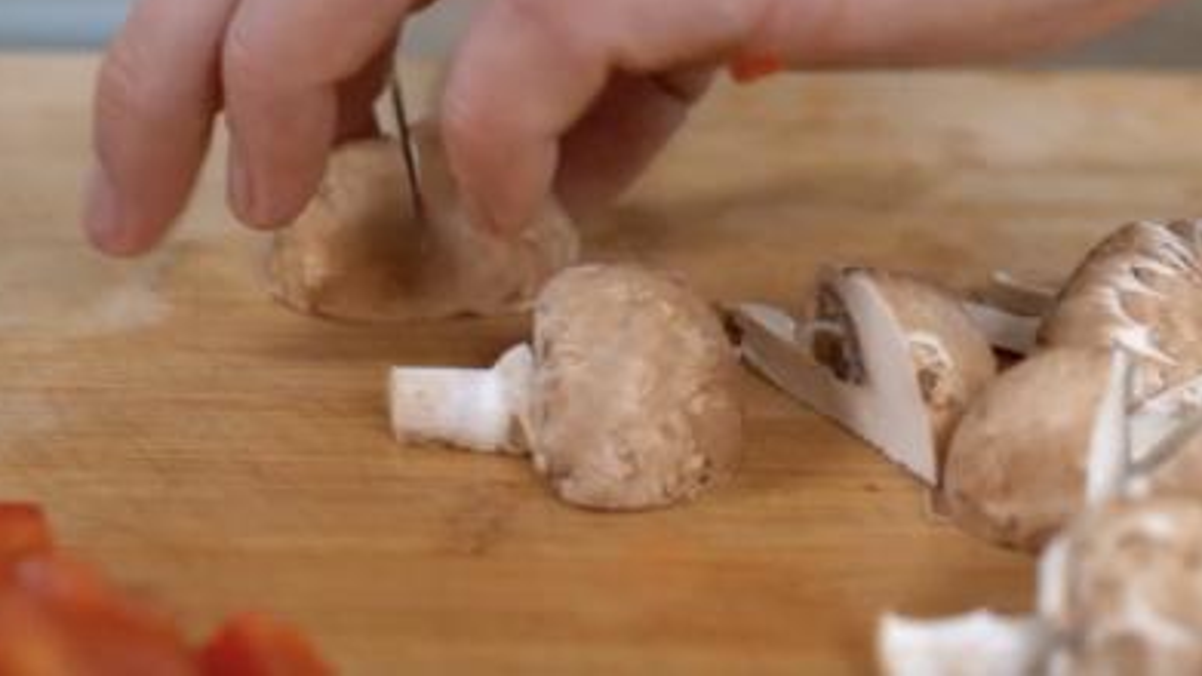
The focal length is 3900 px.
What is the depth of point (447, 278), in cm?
61.1
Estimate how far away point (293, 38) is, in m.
0.557
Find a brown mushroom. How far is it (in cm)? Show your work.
Location: (597, 391)
Opposite edges: (391, 400), (736, 385)
Apparent span = sqrt((736 - 391)^2 + (400 - 385)^2) = 345 px
True span: about 4.9 cm
Depth = focal length * true span / apparent span = 3900 * 4.9 / 345 = 55.4 cm
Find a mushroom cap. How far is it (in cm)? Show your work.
Location: (407, 247)
Opposite edges: (275, 238), (576, 253)
Apparent span = sqrt((576 - 275)^2 + (253 - 238)^2) = 301 px
True span: about 4.7 cm
Depth = focal length * true span / apparent span = 3900 * 4.7 / 301 = 60.9 cm
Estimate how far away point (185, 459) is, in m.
0.561
